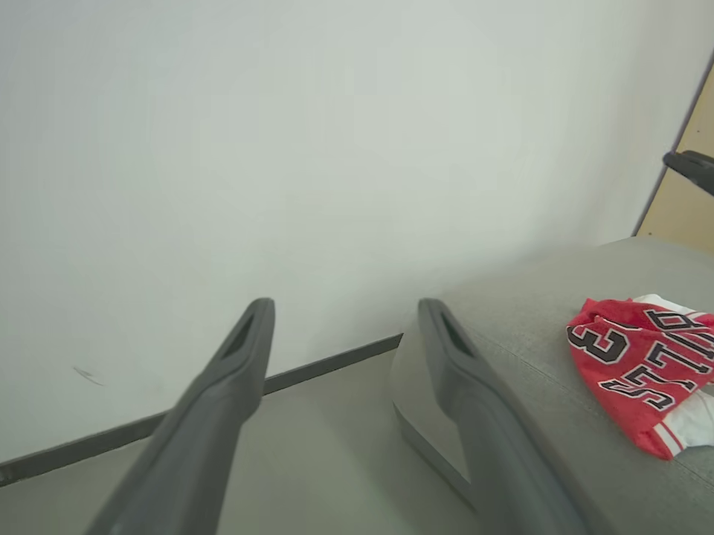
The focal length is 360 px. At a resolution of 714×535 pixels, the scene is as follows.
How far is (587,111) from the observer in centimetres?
111.4

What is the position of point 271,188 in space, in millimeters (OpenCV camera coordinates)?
(-153, -141, 647)

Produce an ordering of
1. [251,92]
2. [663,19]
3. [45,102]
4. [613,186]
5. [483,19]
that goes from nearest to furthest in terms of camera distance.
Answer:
[45,102]
[251,92]
[483,19]
[663,19]
[613,186]

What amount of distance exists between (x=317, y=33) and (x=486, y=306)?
0.52 m

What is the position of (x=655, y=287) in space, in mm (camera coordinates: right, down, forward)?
(574, 39, 673)

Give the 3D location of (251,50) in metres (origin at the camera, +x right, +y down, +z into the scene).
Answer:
(-0.158, -0.325, 0.543)

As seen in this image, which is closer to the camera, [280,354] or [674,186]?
[280,354]

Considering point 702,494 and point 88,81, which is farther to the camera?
point 88,81

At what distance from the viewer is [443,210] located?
0.93 metres

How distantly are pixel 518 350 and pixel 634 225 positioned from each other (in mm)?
1770

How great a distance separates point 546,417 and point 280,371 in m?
0.58

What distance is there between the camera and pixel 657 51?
47.71 inches

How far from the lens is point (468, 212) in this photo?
3.231 feet

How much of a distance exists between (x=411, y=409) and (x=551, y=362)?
10.82 inches

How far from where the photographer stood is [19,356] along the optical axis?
20.39 inches

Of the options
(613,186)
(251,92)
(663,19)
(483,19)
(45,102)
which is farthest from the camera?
(613,186)

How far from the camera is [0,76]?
40.2 cm

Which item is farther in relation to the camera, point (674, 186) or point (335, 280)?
point (674, 186)

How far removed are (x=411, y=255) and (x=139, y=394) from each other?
2.214ft

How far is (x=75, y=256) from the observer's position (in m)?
0.52

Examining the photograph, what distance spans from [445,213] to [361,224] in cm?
26.3

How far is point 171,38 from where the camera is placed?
1.584ft

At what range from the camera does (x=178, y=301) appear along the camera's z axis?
0.63 metres
